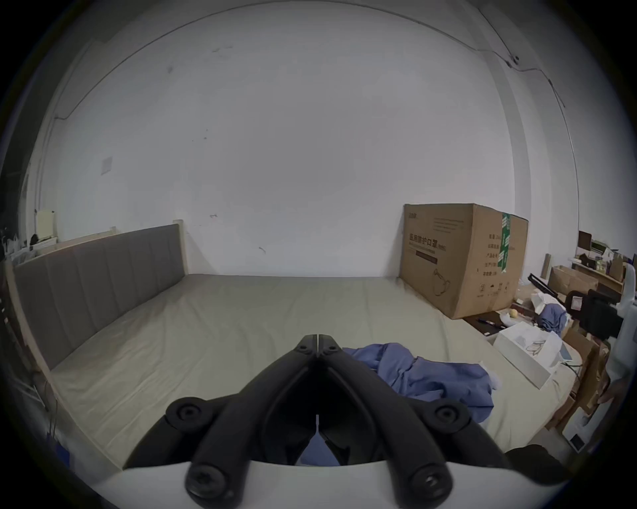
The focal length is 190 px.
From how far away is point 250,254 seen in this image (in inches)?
45.53

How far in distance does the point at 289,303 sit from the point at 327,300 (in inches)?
7.02

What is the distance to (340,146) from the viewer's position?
1.04 metres

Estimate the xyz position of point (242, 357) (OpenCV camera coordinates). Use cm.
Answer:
(-21.8, 29.4, 46.1)

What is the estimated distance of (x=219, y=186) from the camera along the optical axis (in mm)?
1046

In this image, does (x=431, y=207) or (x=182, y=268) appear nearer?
(x=431, y=207)

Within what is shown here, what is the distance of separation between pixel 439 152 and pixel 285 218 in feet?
3.97

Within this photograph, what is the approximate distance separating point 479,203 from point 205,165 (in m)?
2.10

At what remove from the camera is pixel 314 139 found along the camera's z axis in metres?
1.02

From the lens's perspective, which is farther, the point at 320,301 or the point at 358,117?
the point at 358,117

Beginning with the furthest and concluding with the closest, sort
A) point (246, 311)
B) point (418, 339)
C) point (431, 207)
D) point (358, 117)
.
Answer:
point (358, 117)
point (431, 207)
point (246, 311)
point (418, 339)

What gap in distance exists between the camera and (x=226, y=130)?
0.96 m

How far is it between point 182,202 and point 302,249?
0.90 meters

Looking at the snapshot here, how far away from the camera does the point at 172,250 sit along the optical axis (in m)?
0.95

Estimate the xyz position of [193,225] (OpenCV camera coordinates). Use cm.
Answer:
(-84.7, -20.0, 108.6)

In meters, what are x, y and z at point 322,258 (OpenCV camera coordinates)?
(0.026, 0.021, 1.188)

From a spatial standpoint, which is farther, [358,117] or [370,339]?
[358,117]

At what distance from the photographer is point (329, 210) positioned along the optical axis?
112.6 cm

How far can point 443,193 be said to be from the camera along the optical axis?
1129 millimetres

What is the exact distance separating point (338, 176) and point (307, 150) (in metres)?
0.25

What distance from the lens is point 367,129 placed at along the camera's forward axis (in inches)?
39.95

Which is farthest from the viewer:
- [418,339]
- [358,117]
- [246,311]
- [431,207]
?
[358,117]

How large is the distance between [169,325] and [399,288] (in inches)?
45.06
